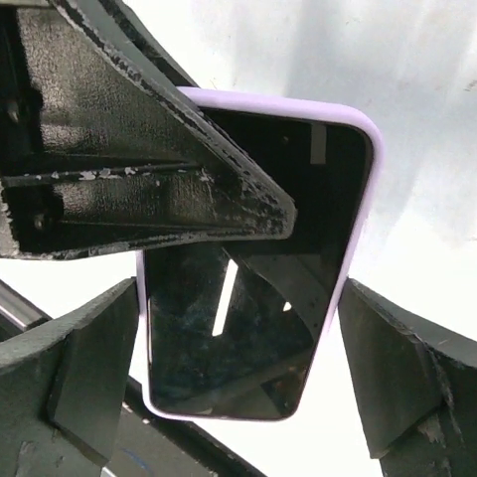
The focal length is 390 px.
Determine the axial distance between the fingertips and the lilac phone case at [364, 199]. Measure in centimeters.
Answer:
Roughly 0.6 cm ahead of the tips.
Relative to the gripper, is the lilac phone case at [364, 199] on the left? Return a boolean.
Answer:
False
